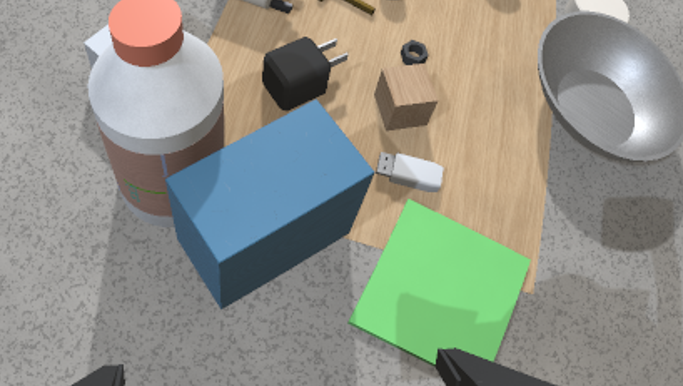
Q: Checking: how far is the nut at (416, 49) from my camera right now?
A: 43.3cm
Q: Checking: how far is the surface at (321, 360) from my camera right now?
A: 33.6cm
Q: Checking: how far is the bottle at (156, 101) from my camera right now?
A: 25.9cm
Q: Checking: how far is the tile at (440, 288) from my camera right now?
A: 35.9cm
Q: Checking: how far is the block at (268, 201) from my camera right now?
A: 28.9cm
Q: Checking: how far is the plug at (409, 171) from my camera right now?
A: 38.2cm
